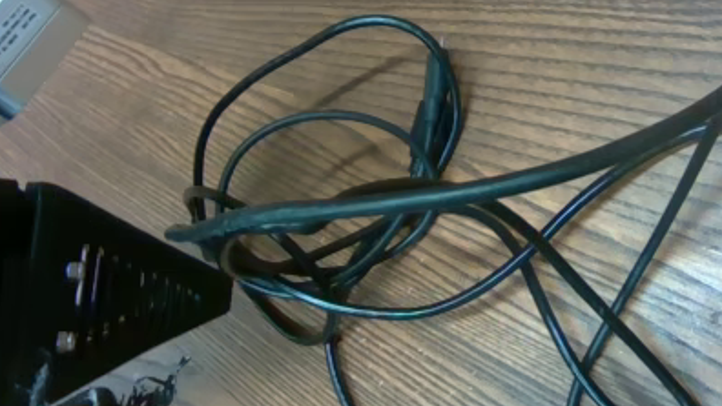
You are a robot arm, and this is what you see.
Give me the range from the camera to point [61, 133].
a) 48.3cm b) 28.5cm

a

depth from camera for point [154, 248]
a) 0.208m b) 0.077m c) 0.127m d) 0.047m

a

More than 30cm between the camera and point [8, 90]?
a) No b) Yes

a

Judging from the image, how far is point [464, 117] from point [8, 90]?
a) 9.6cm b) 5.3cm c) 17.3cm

c

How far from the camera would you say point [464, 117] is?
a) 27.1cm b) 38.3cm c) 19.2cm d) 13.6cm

a

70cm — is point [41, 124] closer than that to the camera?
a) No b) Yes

b

